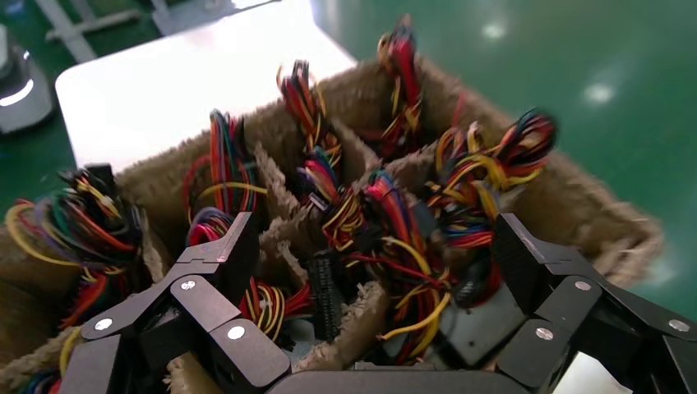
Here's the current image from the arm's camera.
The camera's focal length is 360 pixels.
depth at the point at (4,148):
1.5 m
